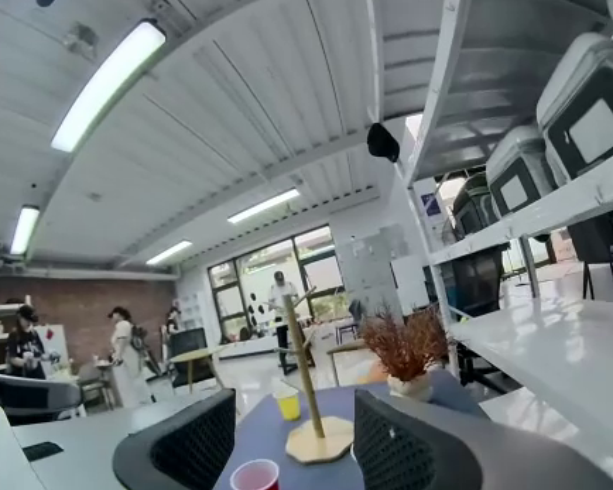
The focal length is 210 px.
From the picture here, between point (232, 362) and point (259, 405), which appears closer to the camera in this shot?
point (259, 405)

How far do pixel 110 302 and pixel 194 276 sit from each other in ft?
6.98

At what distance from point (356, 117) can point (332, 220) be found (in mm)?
2310

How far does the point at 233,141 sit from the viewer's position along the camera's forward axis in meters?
2.37

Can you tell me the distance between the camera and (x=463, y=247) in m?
0.65

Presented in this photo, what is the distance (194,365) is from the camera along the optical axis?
194.8cm

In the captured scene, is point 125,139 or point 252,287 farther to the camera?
point 252,287

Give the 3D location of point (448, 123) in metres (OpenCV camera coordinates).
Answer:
(0.503, -0.452, 0.672)

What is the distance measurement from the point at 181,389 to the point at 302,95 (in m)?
4.04

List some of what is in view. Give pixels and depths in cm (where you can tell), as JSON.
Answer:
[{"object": "red cup", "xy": [259, 489]}, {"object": "tree", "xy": [318, 441], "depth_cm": 33.0}]

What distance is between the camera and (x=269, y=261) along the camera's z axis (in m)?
4.67

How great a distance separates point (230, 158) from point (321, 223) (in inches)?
95.54

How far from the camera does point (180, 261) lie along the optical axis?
5.15m

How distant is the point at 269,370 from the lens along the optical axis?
3.05m

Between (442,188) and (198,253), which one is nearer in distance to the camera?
(442,188)

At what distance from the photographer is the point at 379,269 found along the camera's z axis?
12.287 ft

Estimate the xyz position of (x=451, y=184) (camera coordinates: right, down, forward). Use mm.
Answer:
(3066, -1395, 4193)

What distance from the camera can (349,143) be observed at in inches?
107.45
